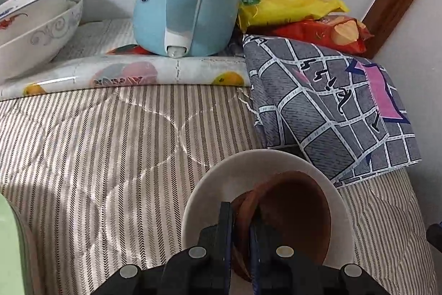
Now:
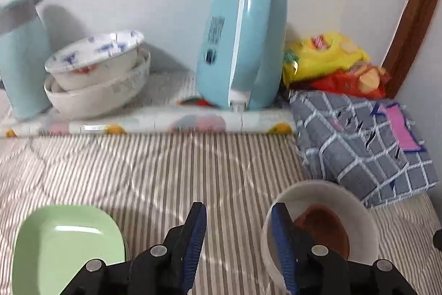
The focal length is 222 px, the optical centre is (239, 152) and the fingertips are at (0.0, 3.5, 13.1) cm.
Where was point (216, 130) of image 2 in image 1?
[146, 81]
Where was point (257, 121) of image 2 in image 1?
[199, 68]
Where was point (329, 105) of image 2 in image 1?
[293, 53]
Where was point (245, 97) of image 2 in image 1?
[185, 38]
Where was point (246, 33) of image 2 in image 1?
out of view
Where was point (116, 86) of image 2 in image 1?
[34, 35]
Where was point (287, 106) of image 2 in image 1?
[241, 53]
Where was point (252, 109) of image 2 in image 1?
[194, 54]
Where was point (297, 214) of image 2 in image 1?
[242, 191]
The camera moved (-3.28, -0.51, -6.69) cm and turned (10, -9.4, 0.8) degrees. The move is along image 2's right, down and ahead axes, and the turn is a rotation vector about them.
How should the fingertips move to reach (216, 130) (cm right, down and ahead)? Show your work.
Same point in image 1: (146, 81)
Lens distortion: too large to triangulate
Depth ≈ 30.8 cm
Right of the camera = (x - centre x) * depth / focal length = (216 - 239) * 30.8 / 222 = -3.2 cm
Down from the camera = (y - centre y) * depth / focal length = (130 - 152) * 30.8 / 222 = -3.1 cm
From the fingertips = (right, down, depth) - fingertips = (-3.2, -3.1, 30.8) - (0.0, 3.5, 13.1) = (-3.2, -6.6, 17.7) cm
Between the fingers? no
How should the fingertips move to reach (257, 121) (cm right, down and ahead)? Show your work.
Same point in image 1: (199, 68)
Lens distortion: too large to triangulate
Depth ≈ 31.3 cm
Right of the camera = (x - centre x) * depth / focal length = (257 - 239) * 31.3 / 222 = 2.5 cm
Down from the camera = (y - centre y) * depth / focal length = (121 - 152) * 31.3 / 222 = -4.4 cm
From the fingertips = (right, down, depth) - fingertips = (2.5, -4.4, 31.3) - (0.0, 3.5, 13.1) = (2.5, -7.9, 18.2) cm
Between the fingers? no
